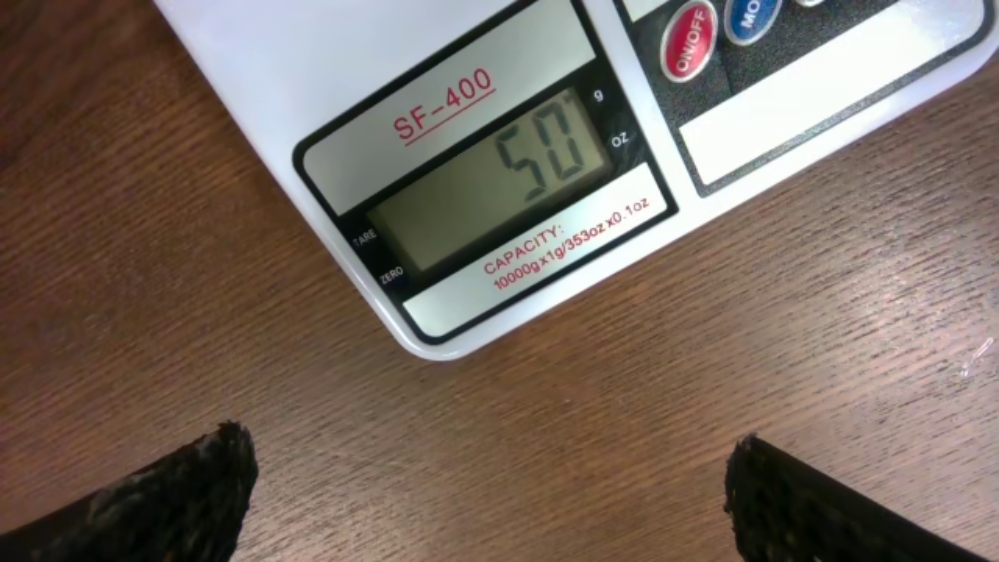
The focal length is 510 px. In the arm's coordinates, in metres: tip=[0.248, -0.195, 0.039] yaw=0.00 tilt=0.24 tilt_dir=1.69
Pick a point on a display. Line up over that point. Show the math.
Display: at (486, 178)
Where the gripper would land: (502, 365)
Offset right in the image ≈ -0.004 m
Offset up in the image ≈ 0.052 m
Image right, in the arm's axes = (cos(yaw), sin(yaw)) = (cos(0.00), sin(0.00)) = (1.000, 0.000)
Image up, in the arm's axes = (-sin(yaw), cos(yaw)) = (0.000, 1.000)
Move = offset right · image right + offset up · image up = -0.004 · (1.000, 0.000) + 0.052 · (0.000, 1.000) = (-0.004, 0.052) m
Target = tip + move = (0.248, -0.195) + (-0.004, 0.052) = (0.244, -0.143) m
Distance to move = √((-0.004)² + 0.052²) = 0.052 m
Lined up to begin with (within 0.02 m)? 0.052 ≥ 0.02, so no
